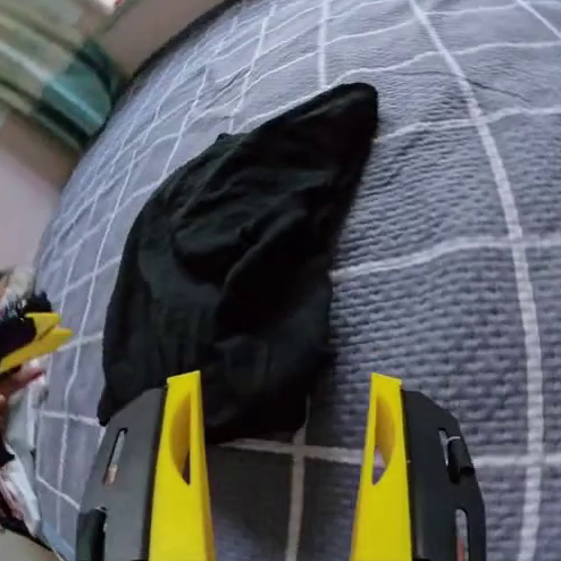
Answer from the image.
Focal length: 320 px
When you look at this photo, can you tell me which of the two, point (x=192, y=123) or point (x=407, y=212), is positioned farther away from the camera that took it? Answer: Point (x=192, y=123) is farther.
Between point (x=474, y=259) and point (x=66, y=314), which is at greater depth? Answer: Point (x=66, y=314) sits farther back.
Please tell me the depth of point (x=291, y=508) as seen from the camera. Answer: It's roughly 17.9cm from the lens.
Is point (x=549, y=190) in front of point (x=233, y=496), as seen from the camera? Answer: Yes.
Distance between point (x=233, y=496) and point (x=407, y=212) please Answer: That's roughly 25.6cm.
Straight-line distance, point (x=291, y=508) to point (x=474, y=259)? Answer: Roughly 20.8cm.
